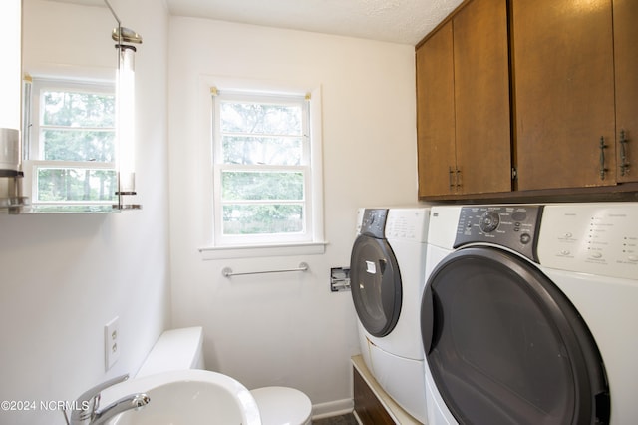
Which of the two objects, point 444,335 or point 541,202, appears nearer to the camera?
point 444,335

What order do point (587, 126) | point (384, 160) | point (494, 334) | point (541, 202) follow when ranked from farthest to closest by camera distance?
point (384, 160) > point (541, 202) > point (587, 126) > point (494, 334)

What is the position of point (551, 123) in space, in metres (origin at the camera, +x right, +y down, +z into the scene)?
(0.99, -0.38, 1.13)

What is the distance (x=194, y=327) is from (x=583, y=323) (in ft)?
5.60

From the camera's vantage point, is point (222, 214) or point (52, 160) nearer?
point (52, 160)

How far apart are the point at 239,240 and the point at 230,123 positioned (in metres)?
0.79

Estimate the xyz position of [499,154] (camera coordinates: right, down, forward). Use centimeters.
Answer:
(93, -30, 137)

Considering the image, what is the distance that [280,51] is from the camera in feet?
5.81

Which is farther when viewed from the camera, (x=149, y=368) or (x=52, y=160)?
(x=149, y=368)

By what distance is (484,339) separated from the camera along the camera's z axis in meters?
0.87

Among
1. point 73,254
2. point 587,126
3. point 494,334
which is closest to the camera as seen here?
point 73,254

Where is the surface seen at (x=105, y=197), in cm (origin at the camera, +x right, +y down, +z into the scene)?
(-67, -5, 83)

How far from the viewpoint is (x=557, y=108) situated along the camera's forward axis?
3.63 ft

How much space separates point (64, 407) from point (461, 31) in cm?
228

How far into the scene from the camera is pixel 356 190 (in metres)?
1.90

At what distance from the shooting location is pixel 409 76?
200cm

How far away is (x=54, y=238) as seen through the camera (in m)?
0.65

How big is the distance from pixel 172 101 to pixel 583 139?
2.05 m

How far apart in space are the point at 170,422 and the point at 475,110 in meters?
1.94

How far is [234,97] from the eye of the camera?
178cm

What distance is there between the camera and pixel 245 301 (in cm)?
170

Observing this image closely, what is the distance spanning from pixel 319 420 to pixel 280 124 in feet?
6.60

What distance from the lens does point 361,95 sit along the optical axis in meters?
1.91
